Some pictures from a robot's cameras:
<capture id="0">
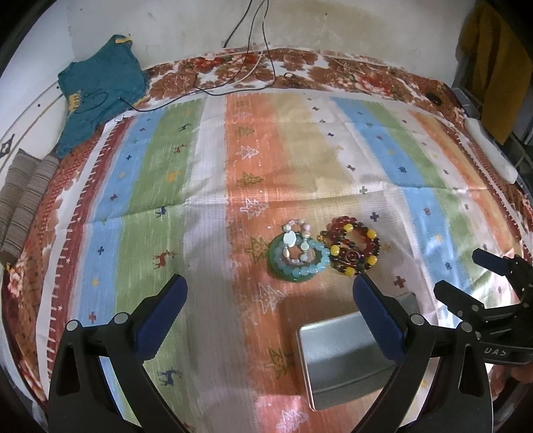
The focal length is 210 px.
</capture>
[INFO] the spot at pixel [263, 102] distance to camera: 488 millimeters
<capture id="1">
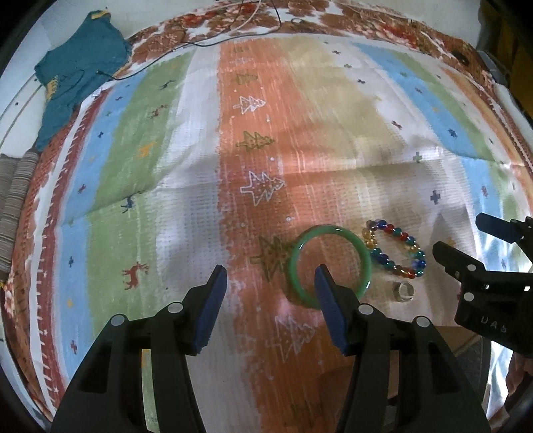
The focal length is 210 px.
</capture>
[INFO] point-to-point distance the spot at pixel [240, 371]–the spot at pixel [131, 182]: 229 millimeters
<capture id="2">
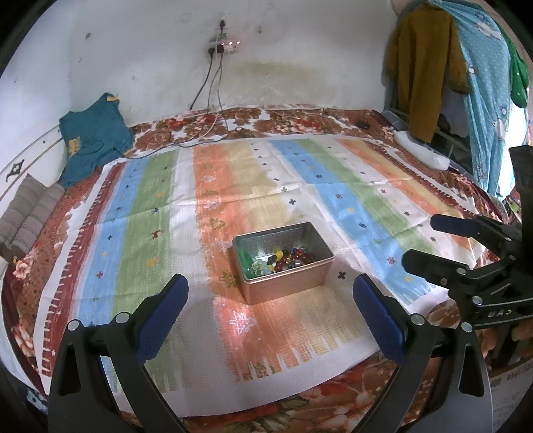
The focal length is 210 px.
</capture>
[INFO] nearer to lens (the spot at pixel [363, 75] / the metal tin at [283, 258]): The metal tin at [283, 258]
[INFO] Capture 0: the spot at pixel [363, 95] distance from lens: 584 millimeters
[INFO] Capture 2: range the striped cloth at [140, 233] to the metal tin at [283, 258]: 320 millimeters
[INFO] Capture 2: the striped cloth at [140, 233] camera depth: 394 millimeters
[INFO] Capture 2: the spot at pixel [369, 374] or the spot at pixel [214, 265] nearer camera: The spot at pixel [369, 374]
